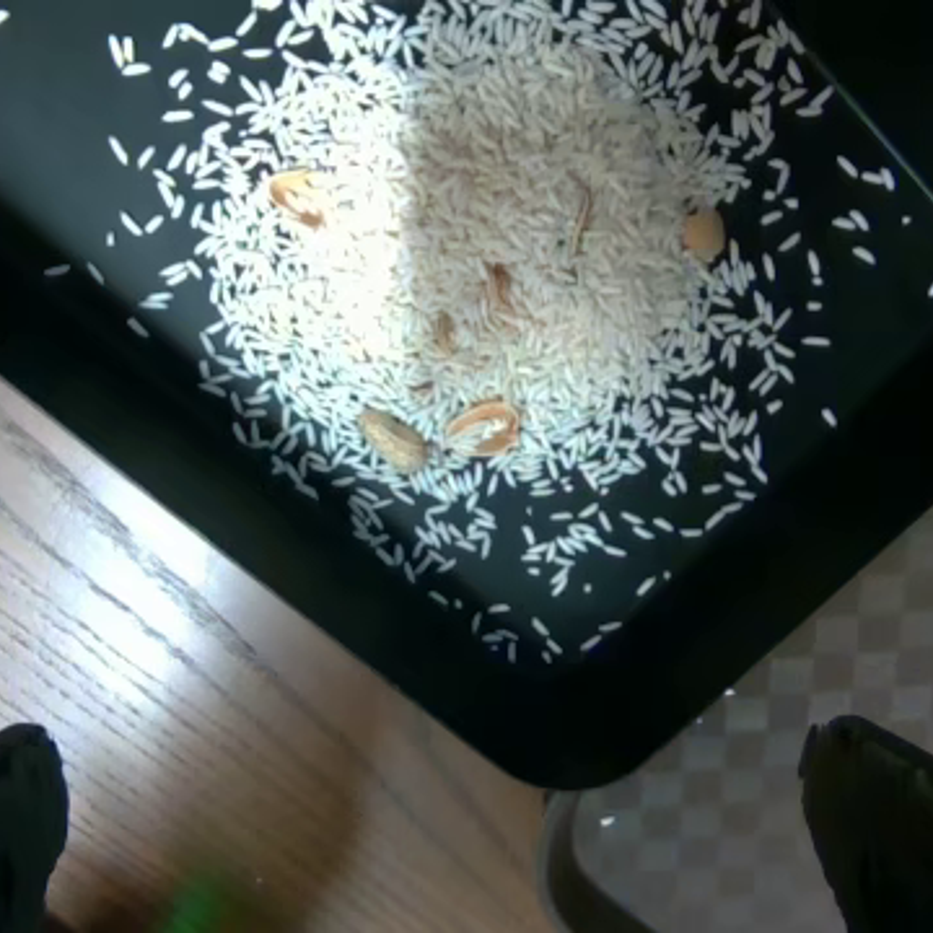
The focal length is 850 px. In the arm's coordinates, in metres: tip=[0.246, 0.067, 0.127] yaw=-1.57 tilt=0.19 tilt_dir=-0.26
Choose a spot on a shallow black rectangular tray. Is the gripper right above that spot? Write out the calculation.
Shallow black rectangular tray: pixel (568, 724)
Where the gripper would land: (401, 456)
Offset right in the picture ~ 0.046 m
Offset up in the picture ~ -0.073 m
Picture right, in the arm's axes = (cos(yaw), sin(yaw)) = (cos(-1.57), sin(-1.57)) = (0.001, -1.000)
Picture up, in the arm's axes = (-sin(yaw), cos(yaw)) = (1.000, 0.001)
Move = offset right * picture right + offset up * picture up = 0.046 * (0.001, -1.000) + (-0.073) * (1.000, 0.001) = (-0.073, -0.046) m
Goal = tip + move = (0.246, 0.067) + (-0.073, -0.046) = (0.173, 0.021) m
Length of the move = sqrt((-0.073)**2 + (-0.046)**2) = 0.086 m
Lined up (within 0.02 m)? 0.086 >= 0.02, so no
